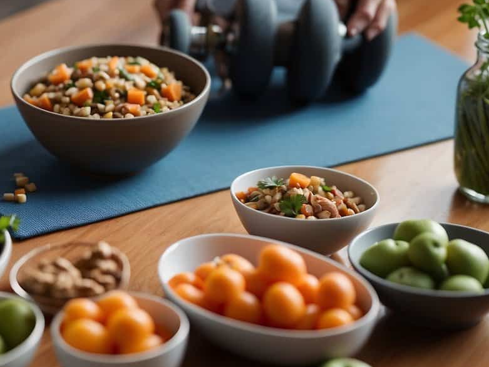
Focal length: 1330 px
Input: Less than 8 feet between the lens and the gray ceramic bowl at pixel x=111, y=134? True or false?
Output: True
Input: camera to the spot at x=324, y=66 longer than camera to the spot at x=148, y=305? True or false?
Output: True
Input: Compare the depth of the bowl of cherry tomatoes at pixel x=270, y=298 and the spot at x=211, y=181; which is closer to the camera?
Output: bowl of cherry tomatoes at pixel x=270, y=298
Input: What's the depth of the spot at x=45, y=18 in this frame in feet? A rough figure will do. Just the number.
Output: 6
Input: Give the 3D distance separating the bowl of cherry tomatoes at pixel x=270, y=298 and the gray ceramic bowl at pixel x=111, y=134. (in feet) A rough figure will do. Just the number.
Output: 1
